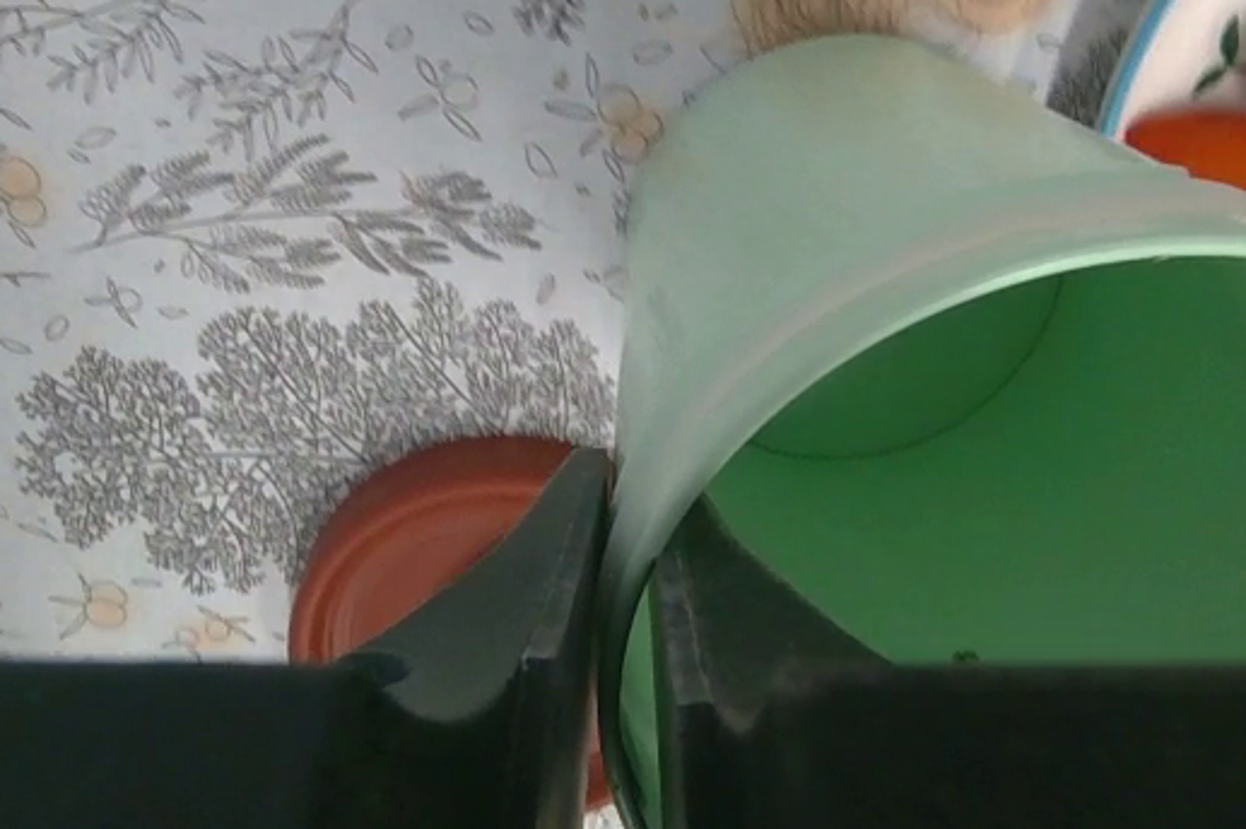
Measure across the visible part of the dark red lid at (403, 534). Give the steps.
Actual size ≈ 7.8 cm
Edge pixels: (292, 619), (530, 438)
Size in the image = sqrt((530 - 292)^2 + (619 - 438)^2) = 299 px
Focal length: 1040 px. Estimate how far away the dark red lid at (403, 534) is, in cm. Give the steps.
Depth = focal length * actual size / size in the image = 1040 * 7.8 / 299 = 27.1 cm
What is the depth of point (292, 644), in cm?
27.1
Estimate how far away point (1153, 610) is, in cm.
16.4
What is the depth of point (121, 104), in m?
0.236
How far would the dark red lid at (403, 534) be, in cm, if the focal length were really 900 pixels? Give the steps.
Depth = focal length * actual size / size in the image = 900 * 7.8 / 299 = 23.5 cm
